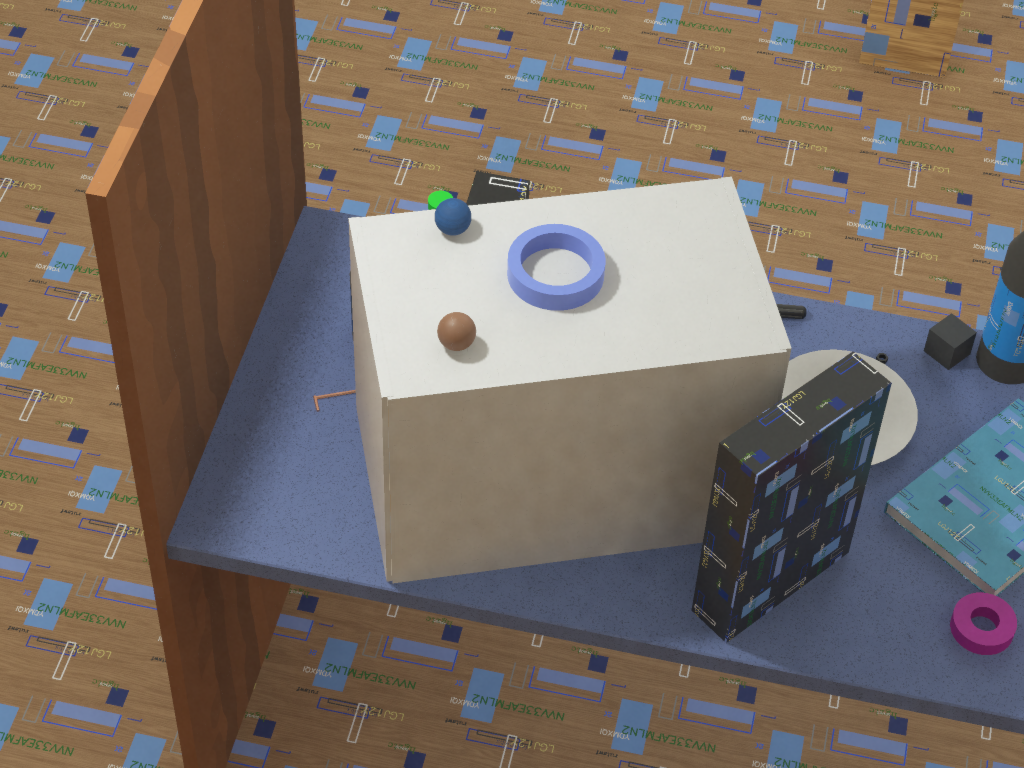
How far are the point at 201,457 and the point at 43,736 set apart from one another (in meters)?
0.67

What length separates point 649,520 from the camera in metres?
2.39

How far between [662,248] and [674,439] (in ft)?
0.67

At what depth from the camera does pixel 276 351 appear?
8.565 feet

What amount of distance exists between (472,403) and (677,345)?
220 mm

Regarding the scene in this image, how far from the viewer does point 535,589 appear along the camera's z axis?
2.40 m

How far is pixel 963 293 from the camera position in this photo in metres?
3.55

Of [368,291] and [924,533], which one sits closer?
[368,291]

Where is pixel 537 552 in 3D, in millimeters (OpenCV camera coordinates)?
(28, 188, 2401)

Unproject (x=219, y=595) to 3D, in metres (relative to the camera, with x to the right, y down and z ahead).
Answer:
(-0.369, 0.267, 2.718)

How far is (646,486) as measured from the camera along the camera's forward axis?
2.34 metres

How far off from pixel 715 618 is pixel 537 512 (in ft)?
0.74

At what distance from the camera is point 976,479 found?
8.168ft

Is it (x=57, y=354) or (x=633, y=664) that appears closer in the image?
(x=633, y=664)

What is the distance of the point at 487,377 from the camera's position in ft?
7.13

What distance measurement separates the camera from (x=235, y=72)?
2.34 m

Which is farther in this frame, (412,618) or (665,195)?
(412,618)
